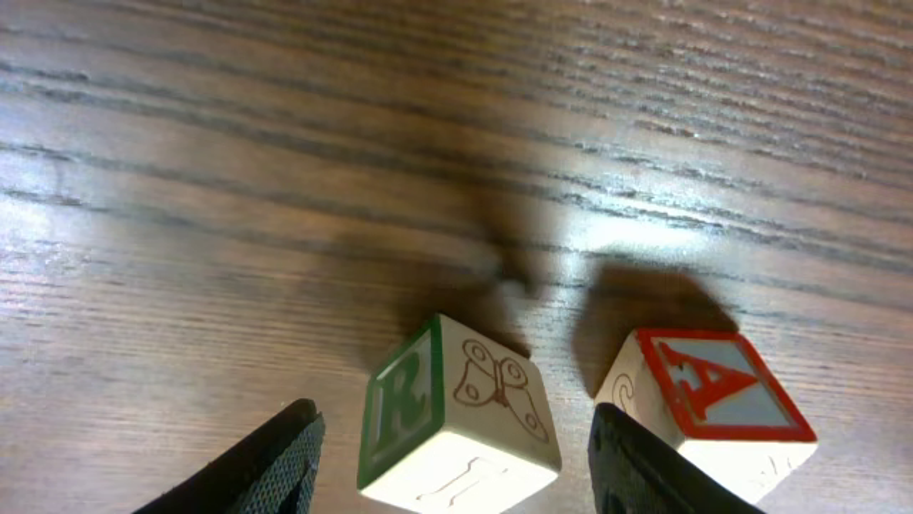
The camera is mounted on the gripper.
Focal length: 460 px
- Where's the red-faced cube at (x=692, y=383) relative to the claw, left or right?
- right
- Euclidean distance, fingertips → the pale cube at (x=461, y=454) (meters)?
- approx. 0.010 m
